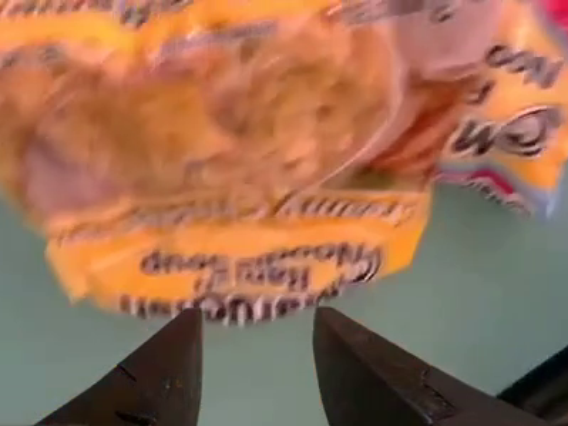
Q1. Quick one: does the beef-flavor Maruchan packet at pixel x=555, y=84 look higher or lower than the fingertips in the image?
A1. The beef-flavor Maruchan packet at pixel x=555, y=84 is higher in the image.

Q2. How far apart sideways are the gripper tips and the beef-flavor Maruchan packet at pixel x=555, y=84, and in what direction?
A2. Approximately 0.083 metres right.

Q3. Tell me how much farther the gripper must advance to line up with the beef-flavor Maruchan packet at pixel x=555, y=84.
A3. Approx. 0.043 metres.

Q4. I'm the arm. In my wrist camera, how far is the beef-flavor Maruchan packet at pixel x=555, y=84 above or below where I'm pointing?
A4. It's 0.056 metres up.

